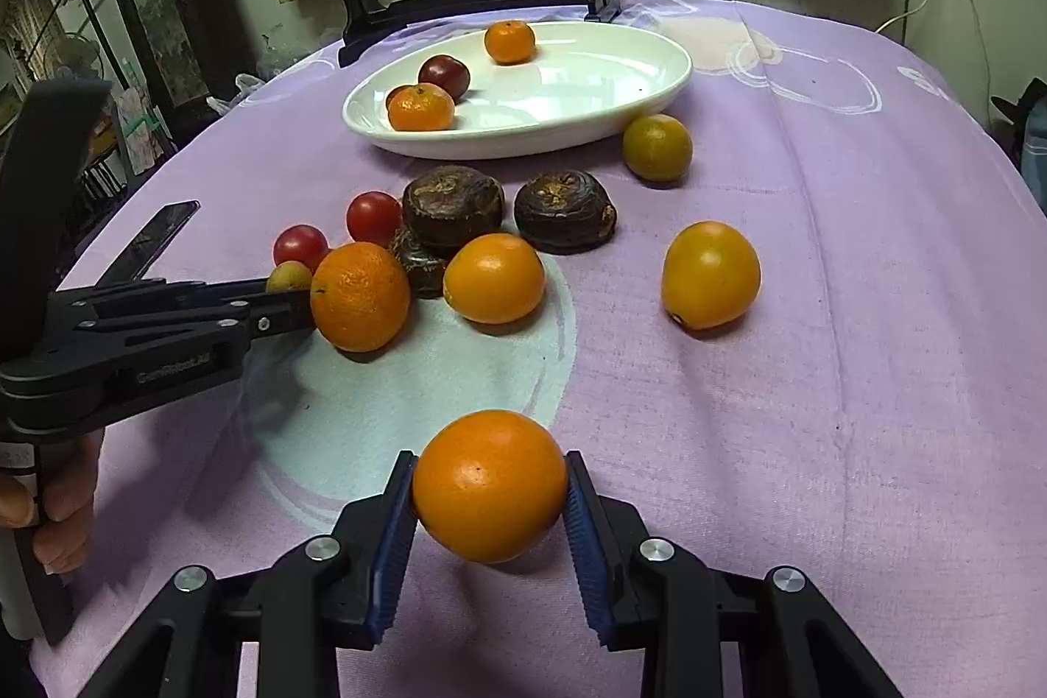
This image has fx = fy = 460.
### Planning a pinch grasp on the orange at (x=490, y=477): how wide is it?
approximately 3.4 centimeters

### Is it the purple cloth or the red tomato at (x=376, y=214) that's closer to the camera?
the purple cloth

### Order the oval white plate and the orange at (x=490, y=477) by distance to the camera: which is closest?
the orange

